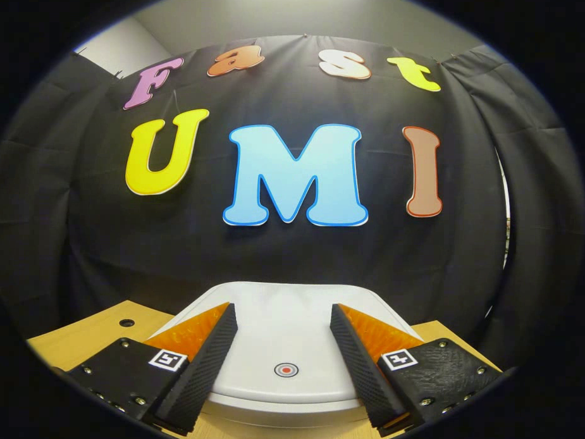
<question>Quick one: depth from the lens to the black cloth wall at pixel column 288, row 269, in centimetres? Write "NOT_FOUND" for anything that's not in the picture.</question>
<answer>47.2</answer>
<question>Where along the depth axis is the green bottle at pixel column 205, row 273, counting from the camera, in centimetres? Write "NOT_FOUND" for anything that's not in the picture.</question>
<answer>NOT_FOUND</answer>
